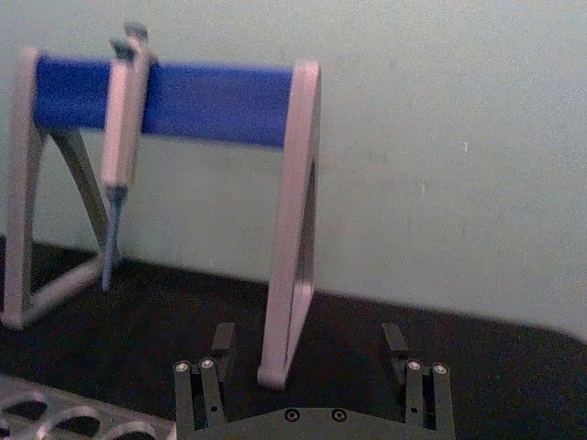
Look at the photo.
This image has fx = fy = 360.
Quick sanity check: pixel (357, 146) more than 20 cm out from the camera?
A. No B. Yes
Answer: B.
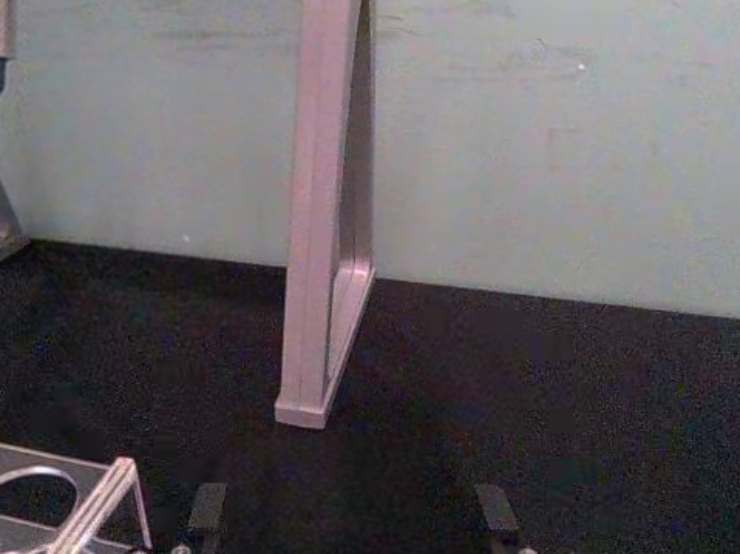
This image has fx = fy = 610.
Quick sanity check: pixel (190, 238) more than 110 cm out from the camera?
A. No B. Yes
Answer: A.
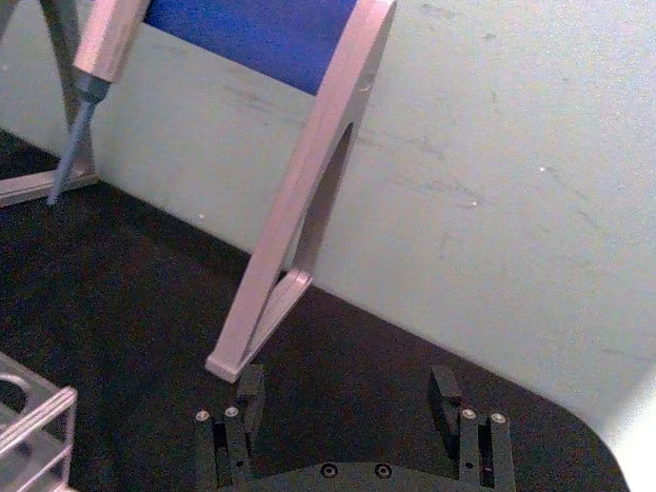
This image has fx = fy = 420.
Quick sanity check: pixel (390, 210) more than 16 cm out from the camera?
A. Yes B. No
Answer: A.
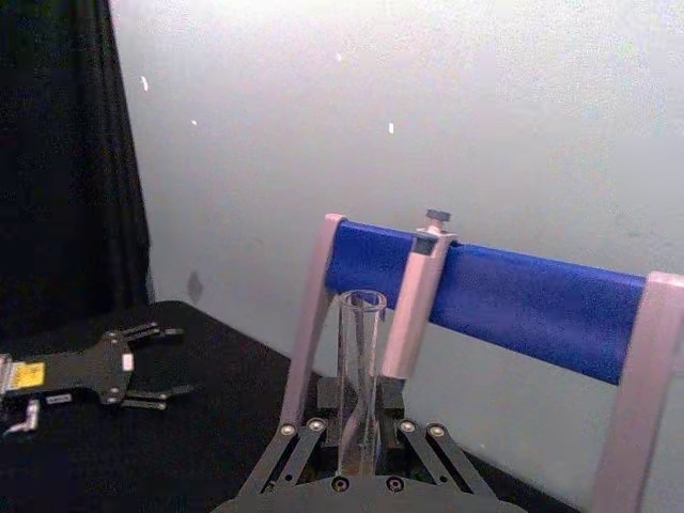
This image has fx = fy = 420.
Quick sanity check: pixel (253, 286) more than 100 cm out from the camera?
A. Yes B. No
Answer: B.
